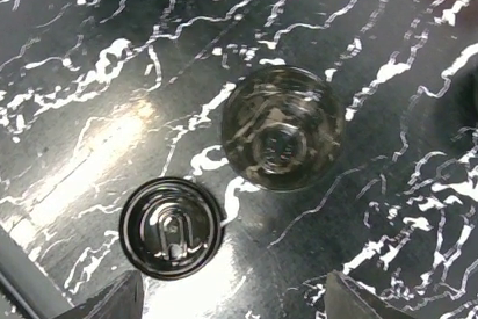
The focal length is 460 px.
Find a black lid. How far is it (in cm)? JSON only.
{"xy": [171, 229], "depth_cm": 40.9}
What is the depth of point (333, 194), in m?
0.405
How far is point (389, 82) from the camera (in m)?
0.401
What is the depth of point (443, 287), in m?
0.399
